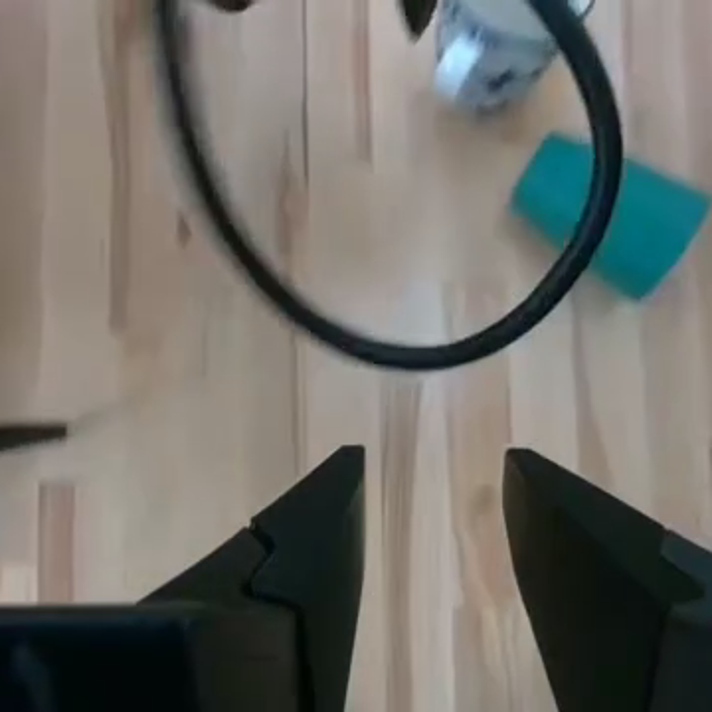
Seen from the wrist camera, the white mug at [495, 42] is offset from the fingertips by 2.0 inches right.
Compared with the jaws, the green cup at [661, 206] is off to the right.
To face the white mug at [495, 42] head-on, the arm should shift in its camera frame up.
According to the wrist camera, the green cup at [661, 206] sits relative to the claw's center line at 0.6 inches up.
To be level with the green cup at [661, 206], the gripper must still advance 10.9 inches.
